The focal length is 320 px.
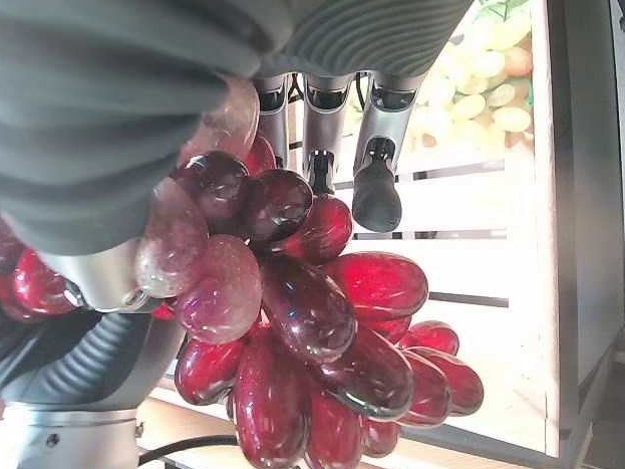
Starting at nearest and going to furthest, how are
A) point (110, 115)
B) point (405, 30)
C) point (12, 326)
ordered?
point (110, 115)
point (405, 30)
point (12, 326)

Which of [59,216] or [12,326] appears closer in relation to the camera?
[59,216]

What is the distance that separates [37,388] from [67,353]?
0.71 inches

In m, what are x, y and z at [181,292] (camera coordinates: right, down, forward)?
(-0.031, 0.014, 0.073)

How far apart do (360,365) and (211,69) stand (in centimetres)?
7.4

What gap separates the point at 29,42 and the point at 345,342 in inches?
2.95

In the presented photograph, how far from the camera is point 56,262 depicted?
0.058 m

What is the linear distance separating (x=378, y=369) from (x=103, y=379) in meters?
0.116

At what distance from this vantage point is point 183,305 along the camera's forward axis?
0.073 meters

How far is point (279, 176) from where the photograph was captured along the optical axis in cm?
8.6

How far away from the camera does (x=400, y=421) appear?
9.8cm

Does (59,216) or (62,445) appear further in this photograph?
(62,445)

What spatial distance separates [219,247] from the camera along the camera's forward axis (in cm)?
7.7

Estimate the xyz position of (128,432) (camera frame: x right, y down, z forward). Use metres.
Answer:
(-0.085, 0.092, 0.140)

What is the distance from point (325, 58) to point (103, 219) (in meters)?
0.063

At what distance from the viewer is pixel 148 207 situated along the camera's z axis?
0.062 metres

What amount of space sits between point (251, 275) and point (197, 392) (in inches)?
1.93

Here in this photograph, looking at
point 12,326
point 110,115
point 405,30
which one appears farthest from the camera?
point 12,326

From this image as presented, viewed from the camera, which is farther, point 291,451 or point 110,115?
point 291,451

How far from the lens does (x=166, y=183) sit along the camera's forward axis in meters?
0.070

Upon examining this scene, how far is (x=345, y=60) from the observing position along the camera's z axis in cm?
8.3

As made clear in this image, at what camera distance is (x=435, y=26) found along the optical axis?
3.01 inches

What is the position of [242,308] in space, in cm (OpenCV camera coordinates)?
(-1.7, 1.8, 7.6)
